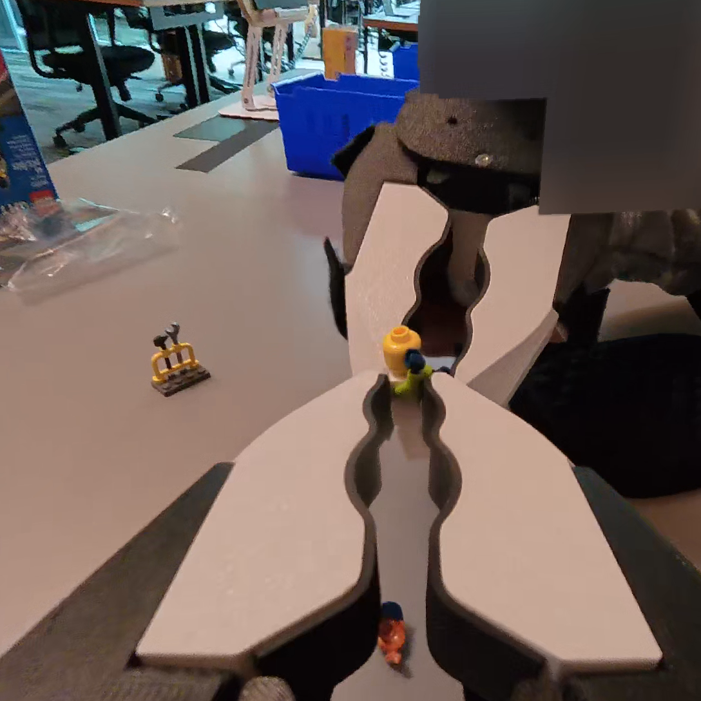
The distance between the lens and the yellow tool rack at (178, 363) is 34.9 cm.
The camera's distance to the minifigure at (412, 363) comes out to 13.0 cm.
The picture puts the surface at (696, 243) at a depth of 28.7 cm.
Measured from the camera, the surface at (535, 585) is 6.6 cm away.
